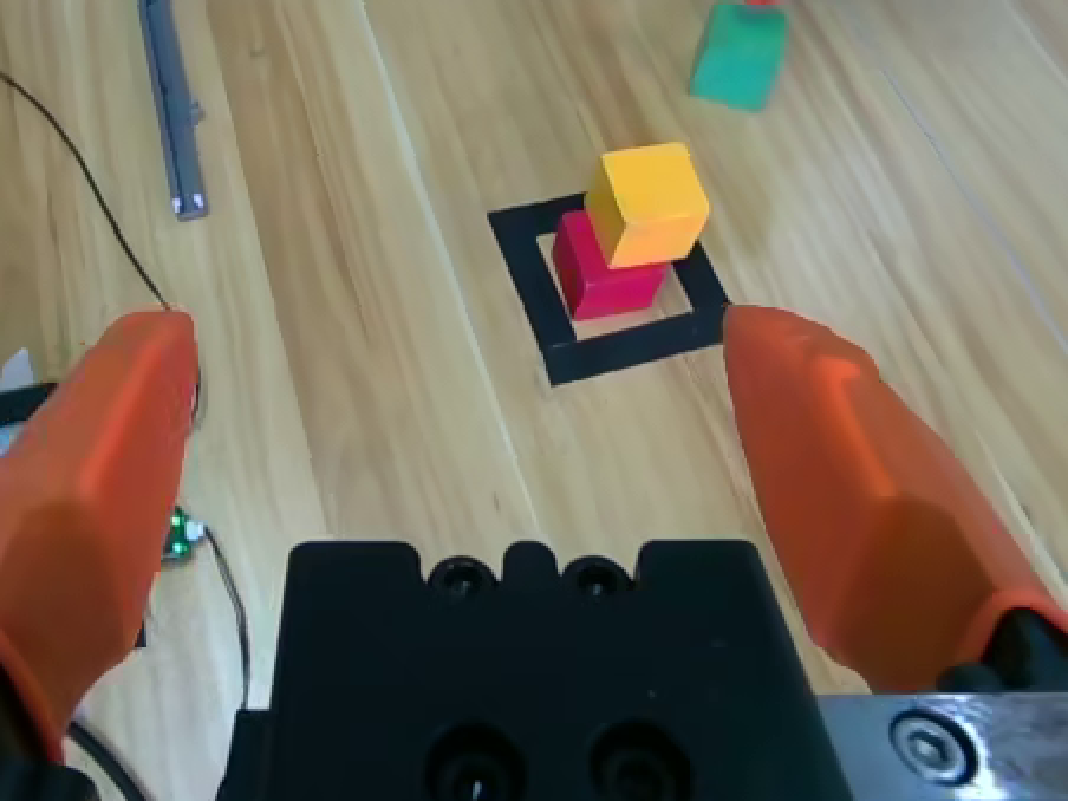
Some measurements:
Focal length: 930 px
> Which has fewer pixel columns between it and the image's left edge: the metal strip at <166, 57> or the red cube at <596, 291>?
the metal strip
> A tool is carried from the metal strip straight over to the red cube at <596, 291>. Does it head left or right in the picture?
right
> Measured horizontally, which side edge of the photo is a longer distance from the teal-green cube at <738, 67>: left or right?
left
